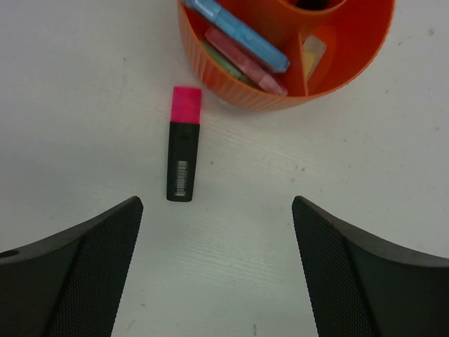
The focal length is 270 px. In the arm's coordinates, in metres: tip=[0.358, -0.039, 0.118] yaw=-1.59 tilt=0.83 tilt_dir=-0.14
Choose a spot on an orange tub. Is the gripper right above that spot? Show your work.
Orange tub: at (353, 27)
Spot straight below the gripper: (201, 193)
Gap right in the picture ≈ 0.121 m
Gap up in the picture ≈ 0.141 m
Picture right, in the arm's axes = (cos(yaw), sin(yaw)) = (cos(-1.59), sin(-1.59)) = (-0.019, -1.000)
Picture up, in the arm's axes = (-sin(yaw), cos(yaw)) = (1.000, -0.019)
Move = gap right × picture right + gap up × picture up = 0.121 × (-0.019, -1.000) + 0.141 × (1.000, -0.019) = (0.139, -0.124) m
Target = tip + move = (0.358, -0.039) + (0.139, -0.124) = (0.497, -0.163) m
Distance to move = √(0.139² + (-0.124)²) = 0.186 m
Lined up (within 0.02 m)? 0.186 ≥ 0.02, so no
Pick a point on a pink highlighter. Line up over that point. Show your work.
Pink highlighter: at (186, 101)
Spot straight below the gripper: (201, 193)
Gap right in the picture ≈ -0.015 m
Gap up in the picture ≈ 0.084 m
Picture right, in the arm's axes = (cos(yaw), sin(yaw)) = (cos(-1.59), sin(-1.59)) = (-0.019, -1.000)
Picture up, in the arm's axes = (-sin(yaw), cos(yaw)) = (1.000, -0.019)
Move = gap right × picture right + gap up × picture up = -0.015 × (-0.019, -1.000) + 0.084 × (1.000, -0.019) = (0.084, 0.013) m
Target = tip + move = (0.358, -0.039) + (0.084, 0.013) = (0.442, -0.026) m
Distance to move = √(0.084² + 0.013²) = 0.085 m
Already lined up (within 0.02 m)? 0.085 ≥ 0.02, so no
